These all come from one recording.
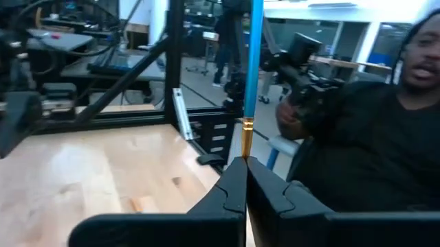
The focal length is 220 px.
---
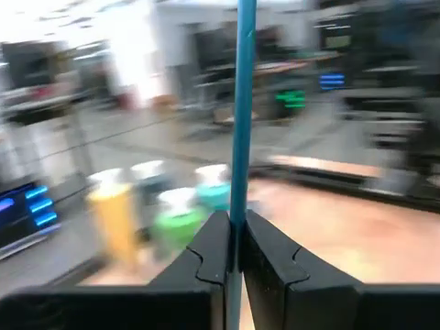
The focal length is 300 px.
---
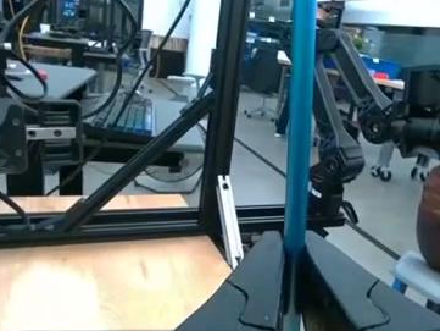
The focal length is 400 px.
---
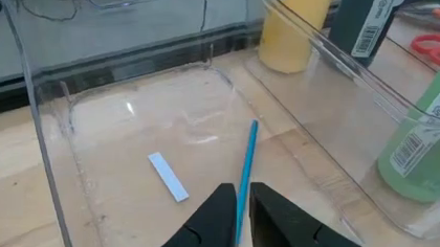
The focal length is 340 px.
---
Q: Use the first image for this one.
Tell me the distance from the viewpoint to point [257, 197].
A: approx. 80 millimetres
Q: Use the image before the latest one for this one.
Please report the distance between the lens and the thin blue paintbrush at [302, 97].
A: approx. 79 millimetres
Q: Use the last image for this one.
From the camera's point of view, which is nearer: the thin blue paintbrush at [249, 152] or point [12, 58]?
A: the thin blue paintbrush at [249, 152]
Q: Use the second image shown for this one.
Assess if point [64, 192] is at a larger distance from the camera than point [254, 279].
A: yep
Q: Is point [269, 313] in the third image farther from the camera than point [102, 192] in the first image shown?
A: nope
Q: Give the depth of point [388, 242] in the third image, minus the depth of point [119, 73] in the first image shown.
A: 1769 millimetres
